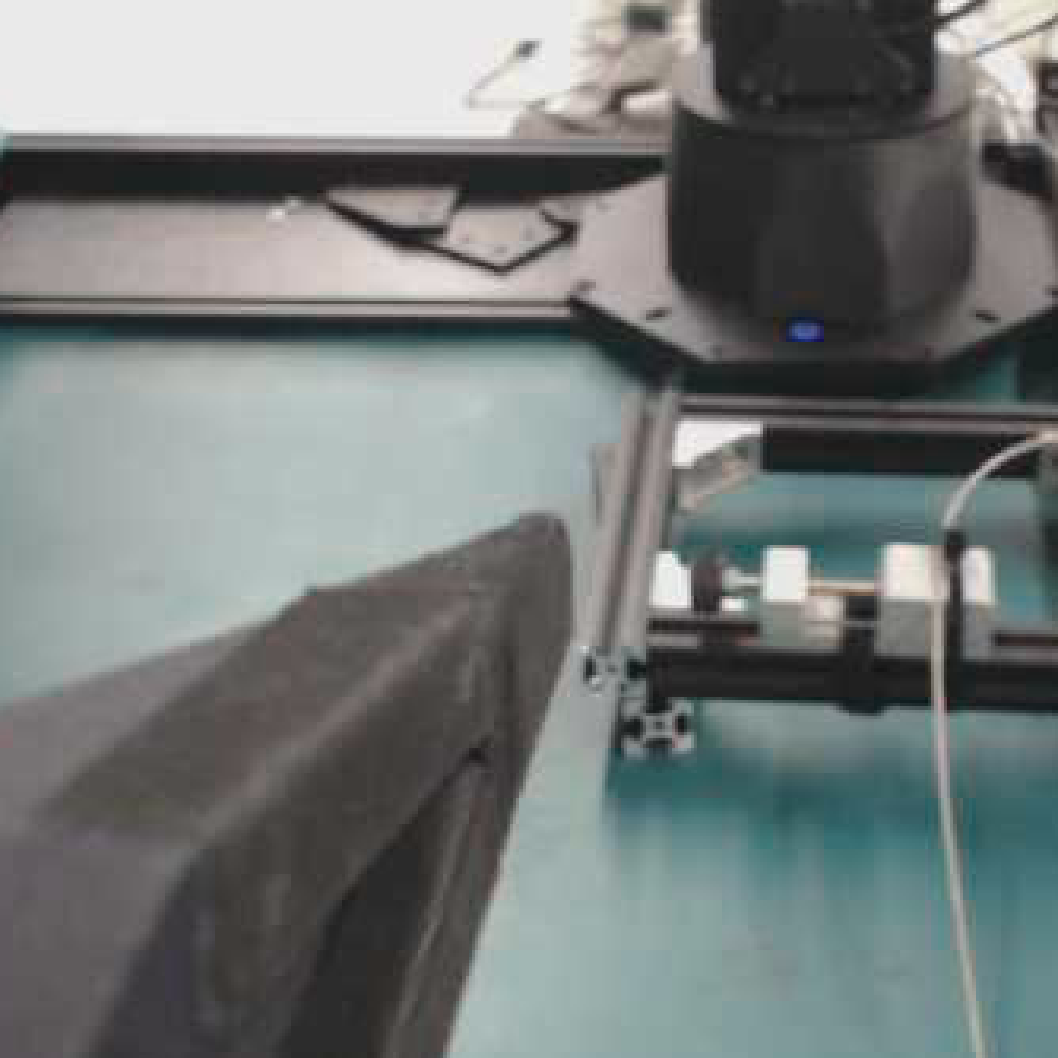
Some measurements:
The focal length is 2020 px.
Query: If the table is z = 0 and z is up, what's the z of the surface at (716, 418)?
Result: 0.034 m.
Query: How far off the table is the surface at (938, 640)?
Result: 0.039 m.
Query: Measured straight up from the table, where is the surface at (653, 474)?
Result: 0.039 m.
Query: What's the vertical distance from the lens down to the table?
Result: 0.379 m.
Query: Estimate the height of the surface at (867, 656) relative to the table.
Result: 0.031 m.
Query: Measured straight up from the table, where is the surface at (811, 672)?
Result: 0.026 m.
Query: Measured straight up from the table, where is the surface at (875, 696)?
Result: 0.020 m.
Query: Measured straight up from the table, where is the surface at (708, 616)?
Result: 0.037 m.
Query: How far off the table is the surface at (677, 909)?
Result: 0.000 m.
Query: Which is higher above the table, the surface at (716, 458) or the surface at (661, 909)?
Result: The surface at (716, 458).
